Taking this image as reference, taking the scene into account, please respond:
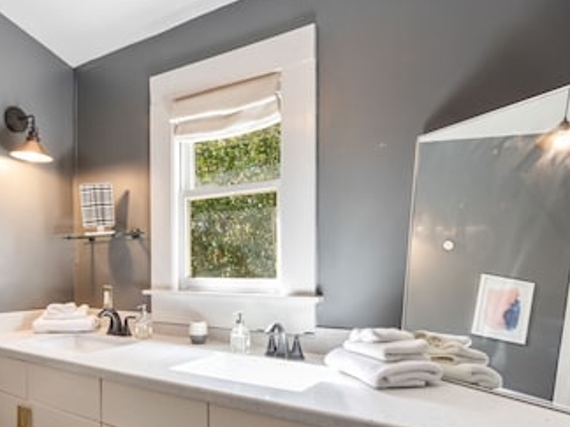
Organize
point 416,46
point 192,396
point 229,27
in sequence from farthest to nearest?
1. point 229,27
2. point 416,46
3. point 192,396

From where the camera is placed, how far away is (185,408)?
3.87 feet

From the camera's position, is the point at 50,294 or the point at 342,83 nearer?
the point at 342,83

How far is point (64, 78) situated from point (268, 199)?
156 cm

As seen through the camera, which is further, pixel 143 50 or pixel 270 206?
pixel 143 50

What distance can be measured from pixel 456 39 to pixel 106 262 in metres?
1.96

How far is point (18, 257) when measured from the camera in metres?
2.04

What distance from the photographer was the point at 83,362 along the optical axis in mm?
1366

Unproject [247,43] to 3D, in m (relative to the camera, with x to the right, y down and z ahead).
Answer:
(-0.21, -0.77, 2.06)

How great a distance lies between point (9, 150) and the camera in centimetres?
207

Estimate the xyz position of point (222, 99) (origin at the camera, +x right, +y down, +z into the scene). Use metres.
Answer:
(-0.32, -0.53, 2.04)

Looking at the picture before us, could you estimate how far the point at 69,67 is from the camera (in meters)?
2.51

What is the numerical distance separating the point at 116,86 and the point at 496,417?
7.64ft

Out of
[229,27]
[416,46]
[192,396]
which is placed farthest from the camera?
[229,27]

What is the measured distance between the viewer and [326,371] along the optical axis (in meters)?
1.47

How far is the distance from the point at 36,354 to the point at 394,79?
5.80ft

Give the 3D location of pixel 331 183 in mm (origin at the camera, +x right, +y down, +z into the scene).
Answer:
(162, -107, 1823)

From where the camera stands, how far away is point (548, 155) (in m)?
1.41

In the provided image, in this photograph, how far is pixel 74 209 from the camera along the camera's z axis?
2429 millimetres

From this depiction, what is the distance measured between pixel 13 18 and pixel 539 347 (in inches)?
107

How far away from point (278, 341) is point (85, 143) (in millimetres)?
1719

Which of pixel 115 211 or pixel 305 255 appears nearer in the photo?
pixel 305 255

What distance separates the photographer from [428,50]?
174cm
